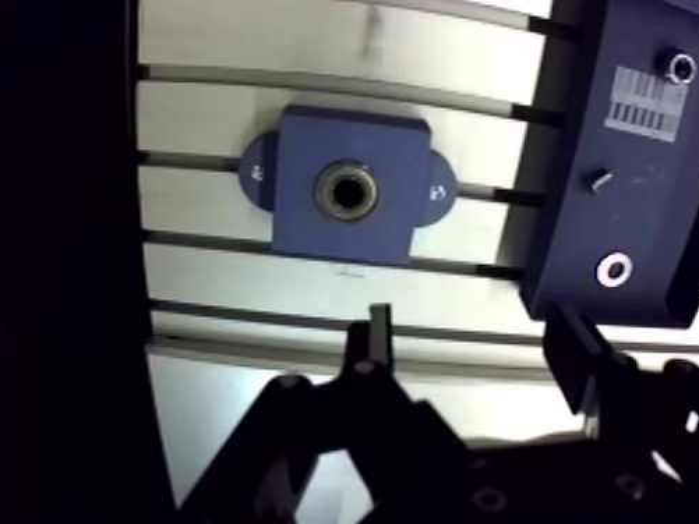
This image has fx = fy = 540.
The straight-line distance between the striped label at pixel (638, 102) and pixel (272, 356) is 27.6 cm.
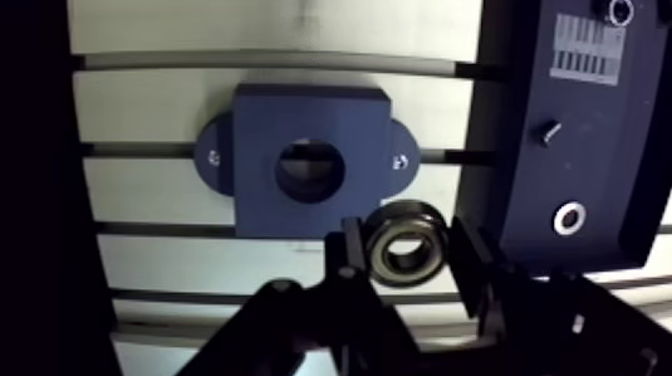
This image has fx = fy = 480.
The straight-line distance between the barcode label at pixel (584, 48) and pixel (165, 321) is 31.0 cm.
